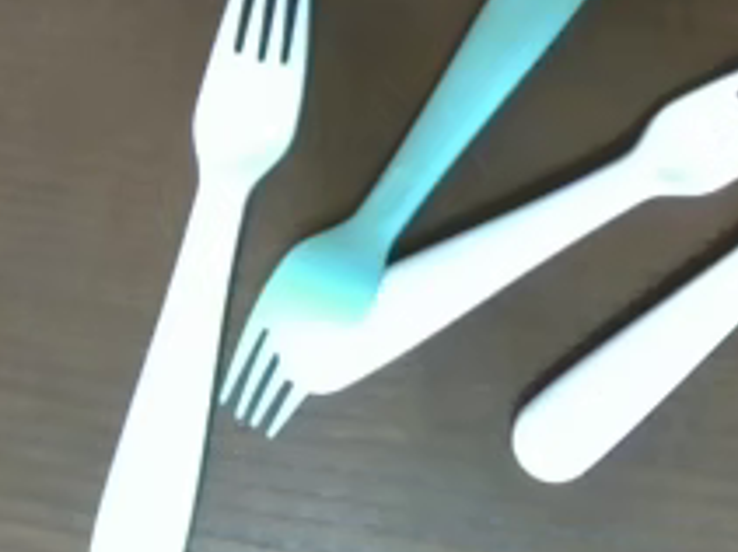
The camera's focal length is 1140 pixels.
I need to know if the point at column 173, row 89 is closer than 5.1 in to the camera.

No

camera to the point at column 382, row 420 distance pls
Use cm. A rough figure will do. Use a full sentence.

The camera is separated from the point at column 382, row 420 by 29 cm.

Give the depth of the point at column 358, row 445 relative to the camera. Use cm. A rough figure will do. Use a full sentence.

The range from the camera to the point at column 358, row 445 is 29 cm.

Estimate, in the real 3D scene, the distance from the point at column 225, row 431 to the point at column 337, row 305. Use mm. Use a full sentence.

The actual distance between the point at column 225, row 431 and the point at column 337, row 305 is close to 43 mm.

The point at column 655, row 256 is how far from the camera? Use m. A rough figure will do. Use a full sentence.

Relative to the camera, the point at column 655, row 256 sits at a depth of 0.29 m.

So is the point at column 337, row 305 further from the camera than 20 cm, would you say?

Yes

